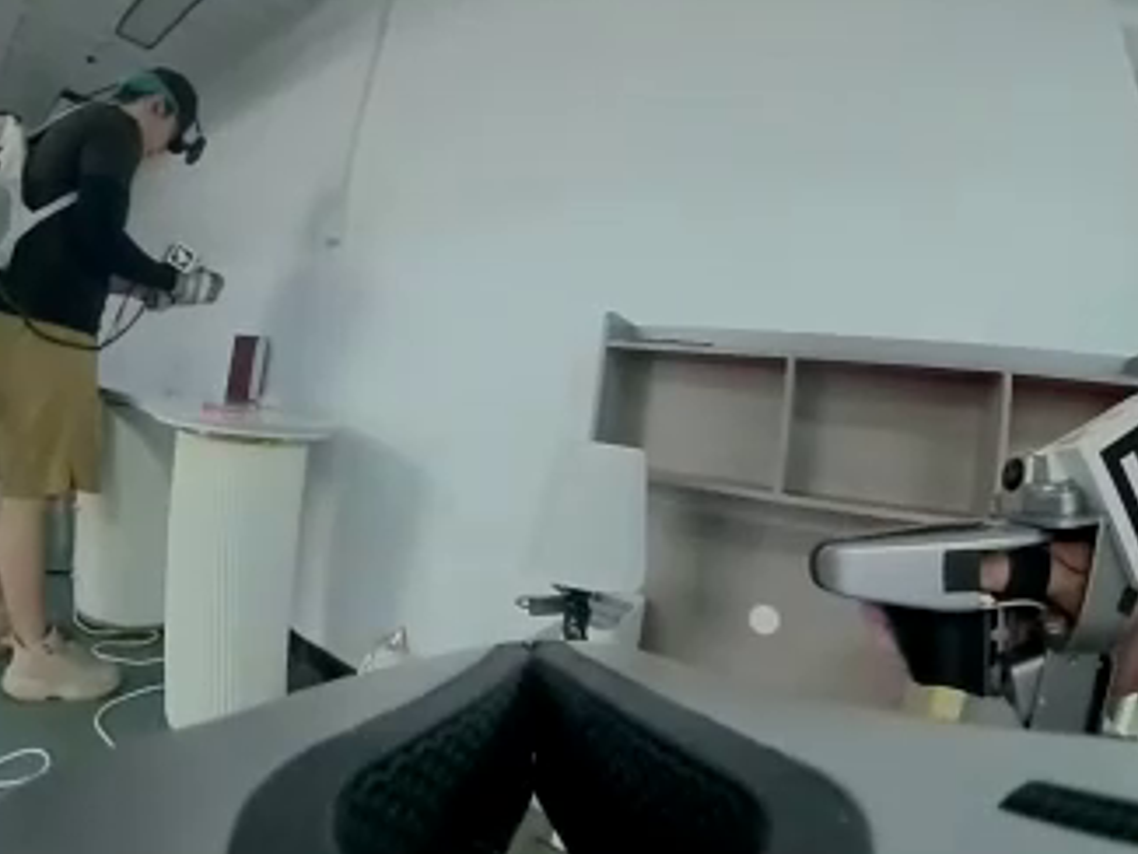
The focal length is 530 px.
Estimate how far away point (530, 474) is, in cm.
114.2
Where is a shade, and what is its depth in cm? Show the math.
Location: (590, 544)
Edges: (586, 588), (597, 445)
Size in the image = √((597 - 586)² + (588 - 445)²) = 143 px
Physical size ≈ 17.7 cm
Depth = focal length · physical size / size in the image = 530 · 17.7 / 143 = 65.6 cm
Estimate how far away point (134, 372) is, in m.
2.51
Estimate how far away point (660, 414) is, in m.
1.00
